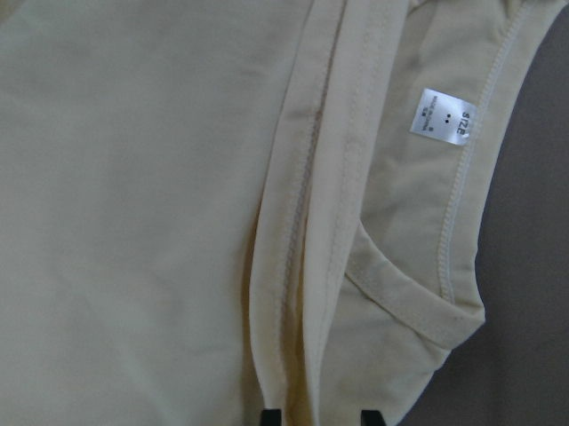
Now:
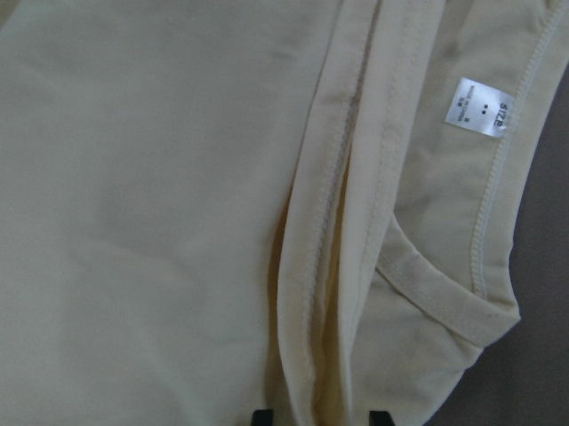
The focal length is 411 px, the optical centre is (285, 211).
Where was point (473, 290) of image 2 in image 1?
[440, 294]
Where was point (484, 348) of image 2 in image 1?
[452, 350]
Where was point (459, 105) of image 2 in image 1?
[423, 115]
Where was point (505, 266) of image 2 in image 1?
[471, 270]
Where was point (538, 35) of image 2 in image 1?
[498, 44]
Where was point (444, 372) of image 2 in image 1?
[414, 374]
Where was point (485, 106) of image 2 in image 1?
[448, 115]
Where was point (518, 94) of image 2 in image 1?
[480, 103]
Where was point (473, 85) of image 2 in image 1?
[436, 95]
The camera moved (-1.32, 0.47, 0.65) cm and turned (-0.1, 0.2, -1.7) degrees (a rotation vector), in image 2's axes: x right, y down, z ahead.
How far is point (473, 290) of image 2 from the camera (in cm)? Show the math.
Match in image 1: (440, 294)
Lens distortion: small
Corrected for the turn = (440, 294) rotated by (0.1, -0.2, 1.7) degrees = (436, 298)
Shift in x = 436 - 473 = -37 px
Pixels from centre = 436 - 285 = 151 px
Depth = (focal length * move right - pixels from centre * move ahead) / shift = (411 * (-1.32) - 151 * 0.65) / (-37) = (-542.52 - 98.15) / (-37) = -640.67 / (-37) = 17.3 cm
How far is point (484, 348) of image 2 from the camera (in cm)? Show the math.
Match in image 1: (452, 350)
Lens distortion: small
Corrected for the turn = (452, 350) rotated by (0.1, -0.2, 1.7) degrees = (446, 354)
Shift in x = 446 - 484 = -38 px
Pixels from centre = 446 - 285 = 161 px
Depth = (focal length * move right - pixels from centre * move ahead) / shift = (411 * (-1.32) - 161 * 0.65) / (-38) = (-542.52 - 104.65) / (-38) = -647.17 / (-38) = 17.0 cm
